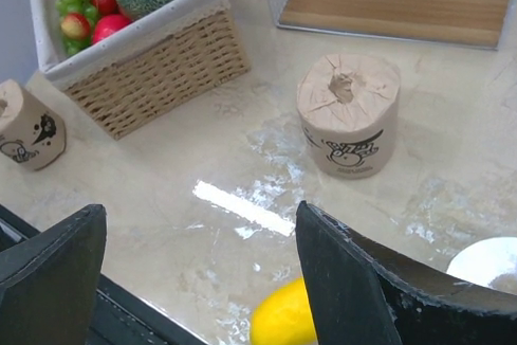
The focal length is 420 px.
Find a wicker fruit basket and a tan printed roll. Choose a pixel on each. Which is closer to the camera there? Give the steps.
Wicker fruit basket: at (181, 50), depth ≈ 56.0 cm
Tan printed roll: at (348, 92), depth ≈ 43.5 cm
Depths: 43.5 < 56.0
Answer: tan printed roll
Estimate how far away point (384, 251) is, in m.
0.098
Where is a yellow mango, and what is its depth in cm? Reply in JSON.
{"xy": [282, 325], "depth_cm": 42.3}
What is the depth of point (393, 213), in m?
0.479
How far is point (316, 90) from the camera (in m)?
0.450
